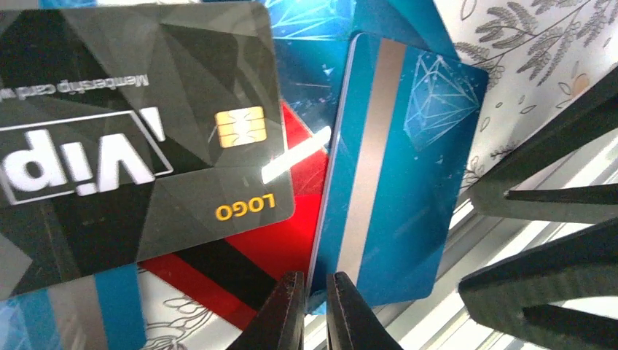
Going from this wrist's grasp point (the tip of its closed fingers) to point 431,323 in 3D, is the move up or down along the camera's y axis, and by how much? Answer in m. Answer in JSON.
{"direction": "down", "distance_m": 0.027}

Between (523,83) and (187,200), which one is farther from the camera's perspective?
(523,83)

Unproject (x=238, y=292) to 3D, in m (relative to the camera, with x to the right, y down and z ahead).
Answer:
(-0.021, 0.034, 0.090)

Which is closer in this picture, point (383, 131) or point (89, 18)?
point (89, 18)

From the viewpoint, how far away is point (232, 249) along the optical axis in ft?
0.28

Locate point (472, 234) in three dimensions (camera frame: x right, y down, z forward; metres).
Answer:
(0.070, 0.026, 0.135)

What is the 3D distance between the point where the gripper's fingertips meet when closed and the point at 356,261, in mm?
16

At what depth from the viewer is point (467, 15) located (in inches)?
3.90

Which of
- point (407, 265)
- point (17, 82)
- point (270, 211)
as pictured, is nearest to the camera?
point (17, 82)

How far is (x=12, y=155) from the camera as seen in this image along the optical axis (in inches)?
2.38

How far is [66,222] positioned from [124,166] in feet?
0.06

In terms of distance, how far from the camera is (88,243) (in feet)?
0.23

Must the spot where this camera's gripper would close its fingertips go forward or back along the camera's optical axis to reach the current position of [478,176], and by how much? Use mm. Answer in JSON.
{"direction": "forward", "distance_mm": 26}

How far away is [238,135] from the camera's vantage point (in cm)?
7.7

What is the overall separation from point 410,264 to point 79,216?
0.329 feet

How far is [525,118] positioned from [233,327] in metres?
0.13

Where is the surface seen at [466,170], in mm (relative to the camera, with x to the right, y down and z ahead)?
(58, -1, 117)

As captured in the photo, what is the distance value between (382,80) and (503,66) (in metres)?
0.05

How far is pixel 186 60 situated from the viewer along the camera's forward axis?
6.9 cm

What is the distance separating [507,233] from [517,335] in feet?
0.19

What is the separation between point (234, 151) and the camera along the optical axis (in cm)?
7.8

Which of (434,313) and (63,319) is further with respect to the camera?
(434,313)

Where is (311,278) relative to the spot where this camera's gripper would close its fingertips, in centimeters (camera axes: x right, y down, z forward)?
(-0.1, -0.2, 0.2)

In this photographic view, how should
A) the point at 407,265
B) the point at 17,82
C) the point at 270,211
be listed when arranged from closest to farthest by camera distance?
1. the point at 17,82
2. the point at 270,211
3. the point at 407,265

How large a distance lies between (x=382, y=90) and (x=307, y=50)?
2.5cm

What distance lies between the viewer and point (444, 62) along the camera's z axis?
9.7cm

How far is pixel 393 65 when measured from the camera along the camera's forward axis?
0.296ft
